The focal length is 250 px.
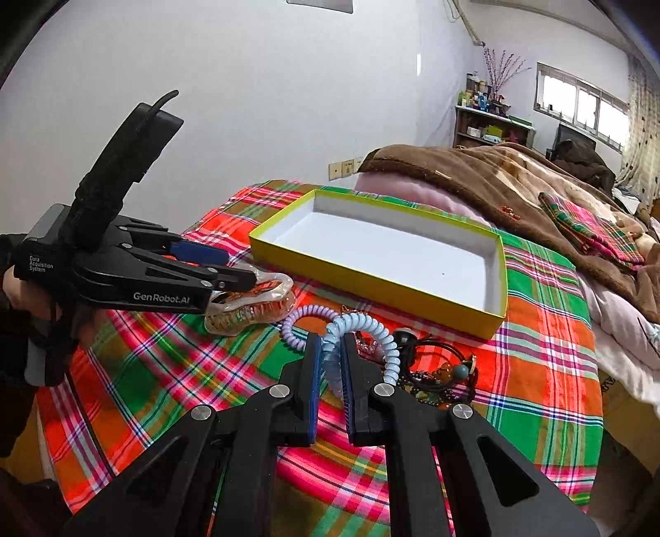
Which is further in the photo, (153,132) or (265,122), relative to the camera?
(265,122)

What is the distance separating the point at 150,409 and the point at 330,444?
0.484 feet

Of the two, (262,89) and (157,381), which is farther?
(262,89)

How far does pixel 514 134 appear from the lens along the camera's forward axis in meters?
1.49

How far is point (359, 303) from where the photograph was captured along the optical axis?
239mm

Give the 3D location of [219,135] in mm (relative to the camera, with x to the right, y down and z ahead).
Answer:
(-411, -538, 792)

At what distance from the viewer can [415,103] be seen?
53.74 inches

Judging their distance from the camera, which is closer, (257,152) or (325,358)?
(325,358)

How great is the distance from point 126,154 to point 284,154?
42.15 inches

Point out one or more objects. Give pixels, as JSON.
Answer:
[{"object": "pale blue coil band", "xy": [371, 326]}]

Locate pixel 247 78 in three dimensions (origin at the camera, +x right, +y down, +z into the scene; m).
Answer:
(-0.309, -0.759, 0.716)

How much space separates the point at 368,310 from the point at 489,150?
97.5cm

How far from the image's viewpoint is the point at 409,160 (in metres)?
0.53

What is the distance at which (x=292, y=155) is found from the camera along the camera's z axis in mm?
1056

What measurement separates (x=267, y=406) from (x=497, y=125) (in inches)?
100.55

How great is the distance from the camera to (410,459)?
4.5 centimetres

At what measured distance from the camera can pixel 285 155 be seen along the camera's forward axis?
3.394 feet

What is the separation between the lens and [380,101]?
1.19 metres
